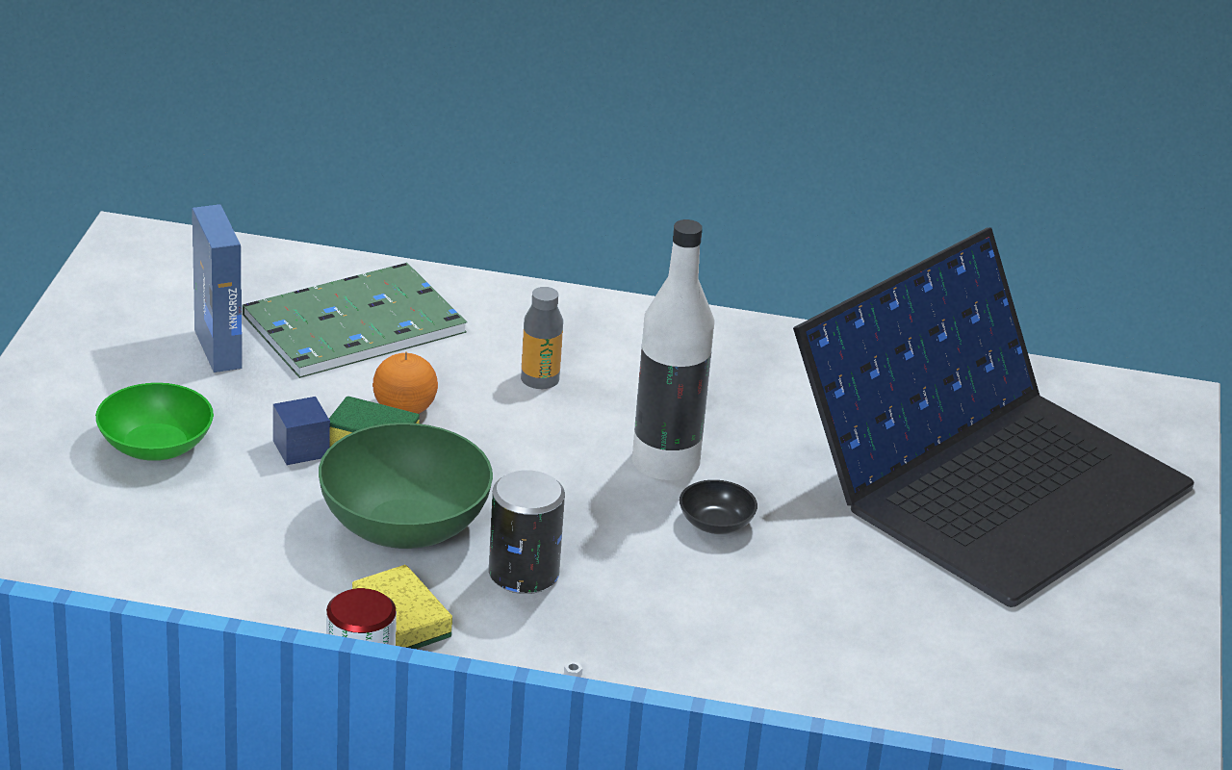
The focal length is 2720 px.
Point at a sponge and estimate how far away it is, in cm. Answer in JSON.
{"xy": [412, 606], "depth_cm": 273.6}
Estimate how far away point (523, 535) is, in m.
2.76
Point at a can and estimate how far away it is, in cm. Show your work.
Location: (526, 531)
Edges: (523, 593), (529, 471)
Size in the image = sqrt((529 - 523)**2 + (593 - 471)**2) = 122 px
Real size ~ 12.6 cm
Depth = focal length * real size / size in the image = 2720 * 12.6 / 122 = 280.9 cm
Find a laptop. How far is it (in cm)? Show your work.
Location: (968, 430)
Edges: (860, 292), (1077, 565)
Size in the image = sqrt((1077 - 860)**2 + (565 - 292)**2) = 349 px
Real size ~ 37.8 cm
Depth = focal length * real size / size in the image = 2720 * 37.8 / 349 = 294.6 cm
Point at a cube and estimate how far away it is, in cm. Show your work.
Location: (300, 430)
Edges: (296, 399), (307, 460)
Size in the image = sqrt((307 - 296)**2 + (460 - 399)**2) = 62 px
Real size ~ 6.7 cm
Depth = focal length * real size / size in the image = 2720 * 6.7 / 62 = 293.9 cm
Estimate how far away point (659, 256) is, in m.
4.68
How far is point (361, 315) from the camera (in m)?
3.20
